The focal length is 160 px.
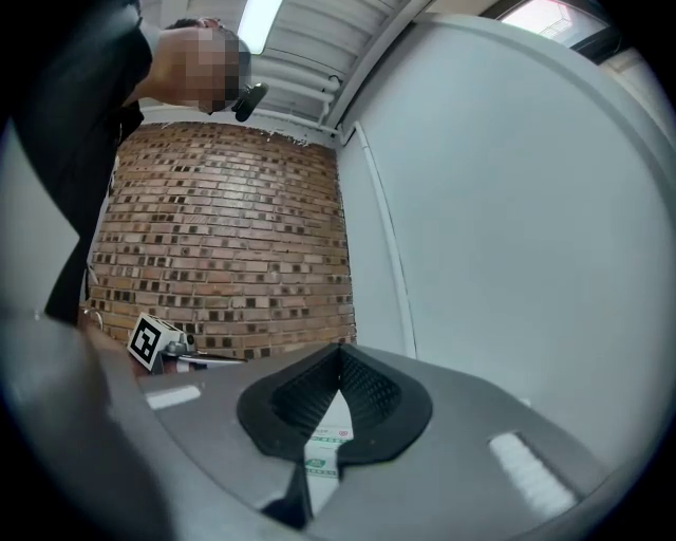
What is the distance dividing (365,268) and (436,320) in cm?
46.2

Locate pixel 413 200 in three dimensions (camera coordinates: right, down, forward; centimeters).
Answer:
(29.3, -26.3, 59.6)

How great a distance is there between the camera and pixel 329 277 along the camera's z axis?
939 mm

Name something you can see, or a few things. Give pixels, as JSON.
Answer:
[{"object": "pack", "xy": [330, 445]}]

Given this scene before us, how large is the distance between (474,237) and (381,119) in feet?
2.94

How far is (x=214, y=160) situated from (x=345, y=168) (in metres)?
0.95

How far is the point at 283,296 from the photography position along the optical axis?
784mm

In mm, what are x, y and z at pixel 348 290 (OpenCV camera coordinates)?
(37, 161, 974)

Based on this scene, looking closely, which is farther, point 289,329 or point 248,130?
point 248,130

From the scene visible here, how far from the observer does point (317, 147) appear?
49.08 inches

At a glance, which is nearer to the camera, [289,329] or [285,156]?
[289,329]

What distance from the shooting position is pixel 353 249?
3.279ft

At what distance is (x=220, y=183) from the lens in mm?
764

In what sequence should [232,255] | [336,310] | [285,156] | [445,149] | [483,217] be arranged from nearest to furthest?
[483,217]
[445,149]
[232,255]
[336,310]
[285,156]

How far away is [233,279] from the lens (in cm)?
68.9

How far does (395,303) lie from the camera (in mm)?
655

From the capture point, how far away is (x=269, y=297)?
750mm

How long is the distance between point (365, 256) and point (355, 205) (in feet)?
1.20
